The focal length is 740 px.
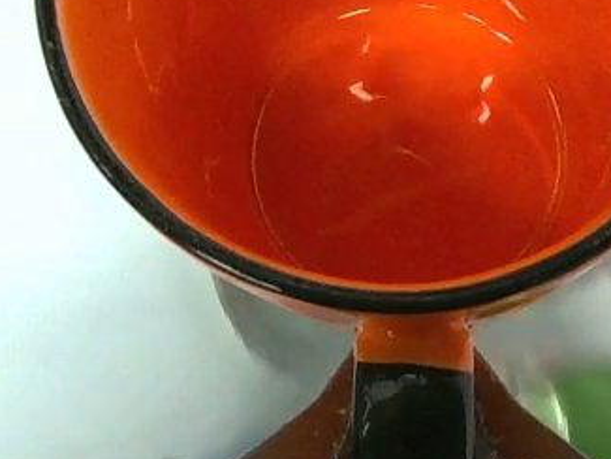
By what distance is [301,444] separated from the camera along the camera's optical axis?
0.304 ft

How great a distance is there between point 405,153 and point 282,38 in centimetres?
3.0

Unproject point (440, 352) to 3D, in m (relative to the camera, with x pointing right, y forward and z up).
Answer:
(0.018, 0.096, -0.016)

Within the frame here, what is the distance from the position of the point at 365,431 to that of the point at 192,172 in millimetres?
48

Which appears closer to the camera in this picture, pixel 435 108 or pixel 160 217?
pixel 160 217

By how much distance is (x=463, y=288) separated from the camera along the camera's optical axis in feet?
0.26

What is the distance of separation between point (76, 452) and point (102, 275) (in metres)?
0.08

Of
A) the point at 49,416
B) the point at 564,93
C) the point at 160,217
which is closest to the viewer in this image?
the point at 160,217

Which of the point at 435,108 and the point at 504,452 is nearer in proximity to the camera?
the point at 504,452

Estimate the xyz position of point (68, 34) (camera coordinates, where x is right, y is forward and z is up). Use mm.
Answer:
(-28, 95, 23)

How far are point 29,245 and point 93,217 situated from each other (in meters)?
0.03

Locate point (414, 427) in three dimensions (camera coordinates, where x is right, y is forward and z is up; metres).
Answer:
(0.014, 0.095, -0.026)

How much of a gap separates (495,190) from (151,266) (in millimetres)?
240

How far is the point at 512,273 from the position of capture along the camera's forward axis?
3.06 inches

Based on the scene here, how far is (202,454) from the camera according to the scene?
1.130 feet

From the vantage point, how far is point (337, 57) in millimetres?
142

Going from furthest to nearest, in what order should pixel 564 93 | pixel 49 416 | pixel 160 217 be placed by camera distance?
pixel 49 416 → pixel 564 93 → pixel 160 217

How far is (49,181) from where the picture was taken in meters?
0.34

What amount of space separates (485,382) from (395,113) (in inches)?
2.14

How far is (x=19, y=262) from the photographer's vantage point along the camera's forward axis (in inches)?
13.34

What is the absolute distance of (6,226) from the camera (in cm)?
34.0

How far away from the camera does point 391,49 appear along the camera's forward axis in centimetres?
14.1

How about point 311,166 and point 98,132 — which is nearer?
point 98,132
